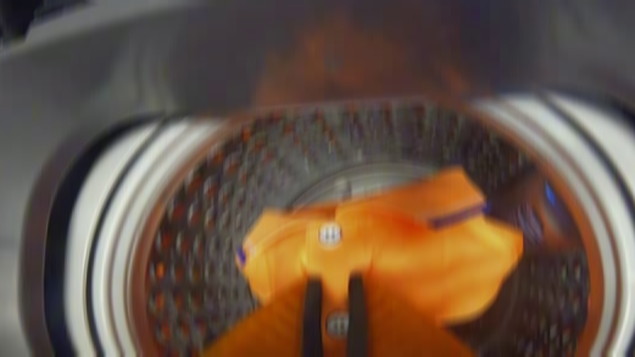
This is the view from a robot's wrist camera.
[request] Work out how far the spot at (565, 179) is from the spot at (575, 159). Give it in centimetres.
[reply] I'd say 1.2cm.
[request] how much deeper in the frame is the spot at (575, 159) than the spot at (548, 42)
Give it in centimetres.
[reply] Around 4.6cm deeper.
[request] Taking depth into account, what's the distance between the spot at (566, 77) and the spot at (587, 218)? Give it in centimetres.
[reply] Looks like 7.5cm.
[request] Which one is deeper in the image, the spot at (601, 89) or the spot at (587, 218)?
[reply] The spot at (587, 218) is deeper.
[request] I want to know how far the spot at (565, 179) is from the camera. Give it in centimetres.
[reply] Maybe 13.4cm.
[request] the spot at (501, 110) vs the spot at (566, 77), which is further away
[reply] Looks like the spot at (501, 110).
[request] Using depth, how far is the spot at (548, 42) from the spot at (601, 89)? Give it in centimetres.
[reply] 3.2cm or so.
